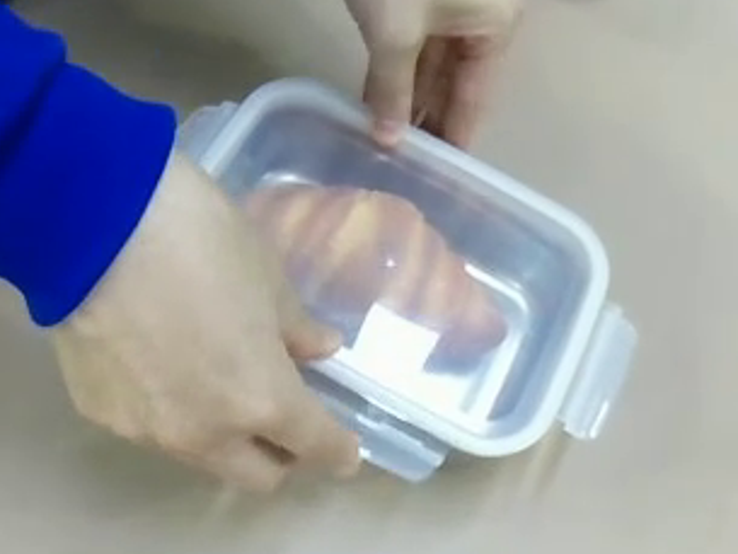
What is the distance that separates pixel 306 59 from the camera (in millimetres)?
508

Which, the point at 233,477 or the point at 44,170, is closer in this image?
the point at 44,170

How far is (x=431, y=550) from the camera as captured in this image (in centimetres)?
39.3

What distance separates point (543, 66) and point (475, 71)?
147 millimetres

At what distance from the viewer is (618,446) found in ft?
1.436

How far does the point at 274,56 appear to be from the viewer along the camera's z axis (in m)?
0.505

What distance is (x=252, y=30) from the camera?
0.511 m

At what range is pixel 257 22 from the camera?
1.689 ft

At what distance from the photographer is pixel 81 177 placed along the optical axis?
273mm

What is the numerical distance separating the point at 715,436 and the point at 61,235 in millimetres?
355

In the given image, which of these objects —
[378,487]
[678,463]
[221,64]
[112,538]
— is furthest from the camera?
[221,64]

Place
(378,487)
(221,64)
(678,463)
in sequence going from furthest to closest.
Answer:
(221,64) > (678,463) > (378,487)

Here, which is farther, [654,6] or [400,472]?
[654,6]

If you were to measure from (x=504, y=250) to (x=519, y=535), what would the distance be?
0.139 meters

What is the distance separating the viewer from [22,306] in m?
0.405

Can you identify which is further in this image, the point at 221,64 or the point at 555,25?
the point at 555,25

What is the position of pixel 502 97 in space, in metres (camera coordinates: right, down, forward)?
(0.082, -0.109, 0.525)

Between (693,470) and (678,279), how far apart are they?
11.3cm

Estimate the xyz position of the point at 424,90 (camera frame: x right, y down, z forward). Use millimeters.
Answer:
(30, -96, 447)

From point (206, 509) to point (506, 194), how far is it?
20.4cm

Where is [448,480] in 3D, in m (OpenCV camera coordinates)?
(0.039, 0.096, 0.411)

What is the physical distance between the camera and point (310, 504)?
15.41 inches

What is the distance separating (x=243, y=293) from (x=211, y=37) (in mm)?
248
